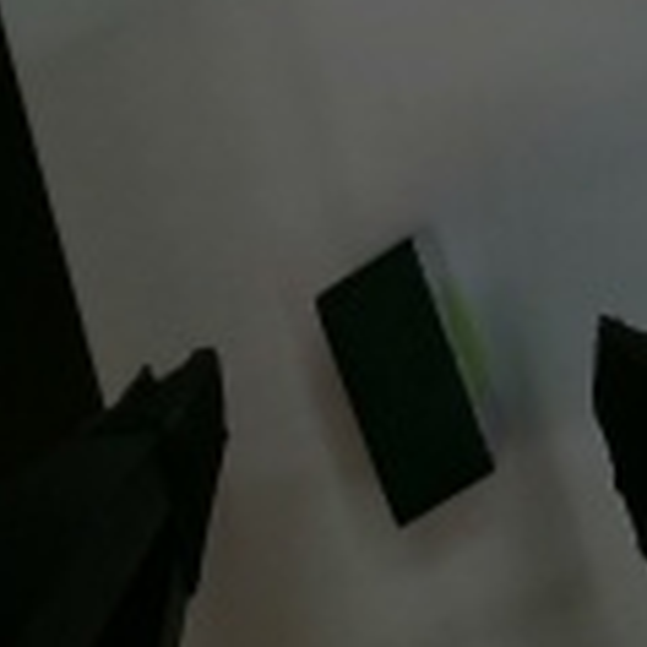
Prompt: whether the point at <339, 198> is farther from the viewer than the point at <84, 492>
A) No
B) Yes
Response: B

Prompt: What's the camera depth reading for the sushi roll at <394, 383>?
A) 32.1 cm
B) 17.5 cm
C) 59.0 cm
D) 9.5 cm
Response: B

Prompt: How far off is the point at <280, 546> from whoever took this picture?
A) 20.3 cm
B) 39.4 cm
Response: A

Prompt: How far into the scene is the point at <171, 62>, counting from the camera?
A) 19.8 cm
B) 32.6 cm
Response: A

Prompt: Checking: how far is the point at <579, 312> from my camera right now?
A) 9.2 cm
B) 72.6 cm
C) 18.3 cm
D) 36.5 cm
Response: C

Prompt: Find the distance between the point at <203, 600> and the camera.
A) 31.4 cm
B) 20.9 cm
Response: B

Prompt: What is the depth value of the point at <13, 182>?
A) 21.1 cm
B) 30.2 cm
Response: A

